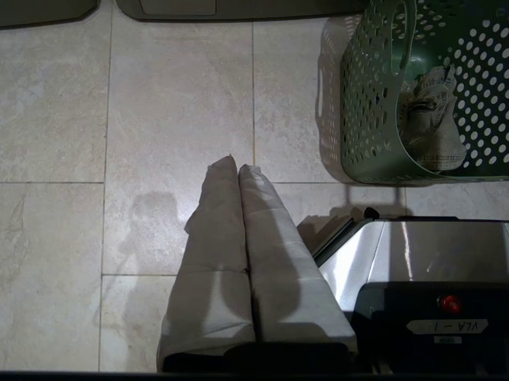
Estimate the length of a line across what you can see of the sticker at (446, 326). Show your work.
Actual span ≈ 12.2 cm
Opposite edges: (407, 327), (487, 326)
Span in pixels = √((487 - 407)² + (327 - 326)²) = 80 px
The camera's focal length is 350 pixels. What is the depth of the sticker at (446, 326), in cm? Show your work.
Distance = focal length · actual span / span in pixels = 350 · 12.2 / 80 = 53.4 cm
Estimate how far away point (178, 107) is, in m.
0.840
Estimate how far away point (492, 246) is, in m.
0.537
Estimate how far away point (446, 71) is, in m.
0.736
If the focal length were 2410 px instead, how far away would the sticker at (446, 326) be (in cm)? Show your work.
Distance = focal length · actual span / span in pixels = 2410 · 12.2 / 80 = 367.5 cm
